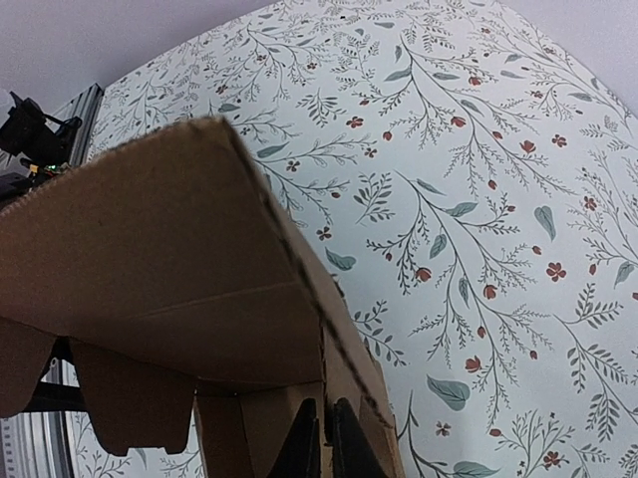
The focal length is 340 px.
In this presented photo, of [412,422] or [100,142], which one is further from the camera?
[100,142]

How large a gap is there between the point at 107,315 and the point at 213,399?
0.404 feet

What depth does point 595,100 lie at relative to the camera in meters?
0.283

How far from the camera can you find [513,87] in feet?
1.028

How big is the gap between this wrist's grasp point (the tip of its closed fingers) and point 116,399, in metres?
0.092

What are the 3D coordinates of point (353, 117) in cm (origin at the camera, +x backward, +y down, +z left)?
(-33.8, -12.5, -3.4)

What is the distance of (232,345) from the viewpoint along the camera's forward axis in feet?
0.394

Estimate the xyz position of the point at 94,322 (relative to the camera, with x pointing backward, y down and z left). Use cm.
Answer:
(-9.3, 2.8, 7.4)

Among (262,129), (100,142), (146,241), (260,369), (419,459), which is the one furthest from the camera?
(100,142)

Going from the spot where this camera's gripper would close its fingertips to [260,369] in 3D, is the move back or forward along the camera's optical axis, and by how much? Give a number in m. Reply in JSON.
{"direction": "forward", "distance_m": 0.066}

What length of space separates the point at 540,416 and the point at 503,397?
33 mm

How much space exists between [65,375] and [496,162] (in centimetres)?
49.0

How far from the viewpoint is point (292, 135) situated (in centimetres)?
34.4

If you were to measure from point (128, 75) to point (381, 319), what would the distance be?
641 mm

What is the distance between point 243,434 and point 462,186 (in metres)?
0.257

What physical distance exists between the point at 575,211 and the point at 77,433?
0.517 m

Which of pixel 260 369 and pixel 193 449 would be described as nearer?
pixel 260 369

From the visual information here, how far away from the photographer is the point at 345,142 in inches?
12.75

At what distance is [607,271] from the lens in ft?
0.683

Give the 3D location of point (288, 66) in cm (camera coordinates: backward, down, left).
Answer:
(-41.0, -22.5, 4.2)

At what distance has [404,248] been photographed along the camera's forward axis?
0.261m

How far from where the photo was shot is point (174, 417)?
0.139 m

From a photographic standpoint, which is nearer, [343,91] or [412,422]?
[412,422]

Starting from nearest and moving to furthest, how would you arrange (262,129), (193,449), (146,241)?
(146,241), (193,449), (262,129)

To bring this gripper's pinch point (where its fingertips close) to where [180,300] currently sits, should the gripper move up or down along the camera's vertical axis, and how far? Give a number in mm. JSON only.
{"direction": "up", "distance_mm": 36}

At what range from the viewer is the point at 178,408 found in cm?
14.2

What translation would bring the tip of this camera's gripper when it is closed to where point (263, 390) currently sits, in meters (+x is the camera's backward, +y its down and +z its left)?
(-0.112, 0.048, 0.038)
